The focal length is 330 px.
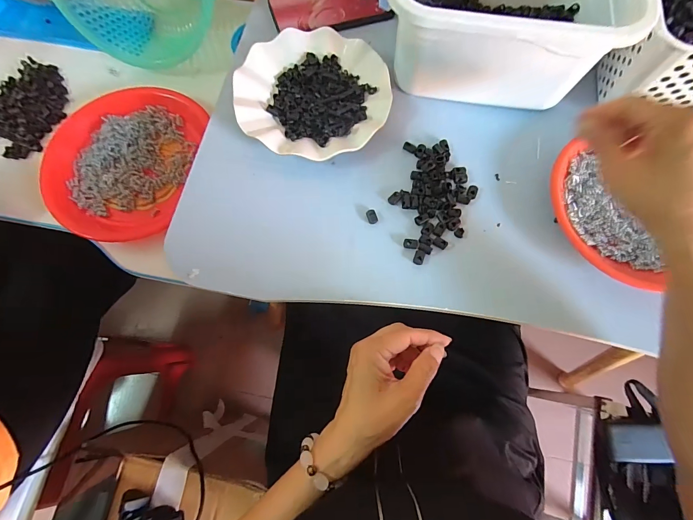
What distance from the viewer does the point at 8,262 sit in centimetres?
48.6

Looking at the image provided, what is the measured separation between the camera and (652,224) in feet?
0.825

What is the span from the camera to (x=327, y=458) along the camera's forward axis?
27.8 centimetres

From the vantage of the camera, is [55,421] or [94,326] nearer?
[55,421]

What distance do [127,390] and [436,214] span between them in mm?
1094

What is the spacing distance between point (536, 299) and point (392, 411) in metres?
0.199

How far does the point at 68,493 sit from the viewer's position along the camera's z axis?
23.32 inches

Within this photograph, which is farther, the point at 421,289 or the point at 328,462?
the point at 421,289

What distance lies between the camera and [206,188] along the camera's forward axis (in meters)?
0.371

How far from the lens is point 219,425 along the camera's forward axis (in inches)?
29.93

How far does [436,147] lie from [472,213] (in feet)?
0.299

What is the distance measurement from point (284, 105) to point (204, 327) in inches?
29.56

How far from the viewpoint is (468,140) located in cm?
41.0

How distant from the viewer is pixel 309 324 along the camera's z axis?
595mm

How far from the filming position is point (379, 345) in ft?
0.982

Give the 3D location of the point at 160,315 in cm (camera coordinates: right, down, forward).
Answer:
(-59.2, 17.7, 106.3)

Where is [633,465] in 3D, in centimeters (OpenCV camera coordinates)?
(52.1, 37.4, 60.5)

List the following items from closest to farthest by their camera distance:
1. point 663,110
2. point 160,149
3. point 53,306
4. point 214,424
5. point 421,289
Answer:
point 663,110, point 421,289, point 160,149, point 53,306, point 214,424

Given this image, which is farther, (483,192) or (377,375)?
(483,192)

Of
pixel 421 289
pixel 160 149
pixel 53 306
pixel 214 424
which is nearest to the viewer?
pixel 421 289

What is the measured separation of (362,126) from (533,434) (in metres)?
0.498

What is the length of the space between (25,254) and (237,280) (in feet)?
1.283

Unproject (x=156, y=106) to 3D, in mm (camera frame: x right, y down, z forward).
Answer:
(-273, -219, 478)
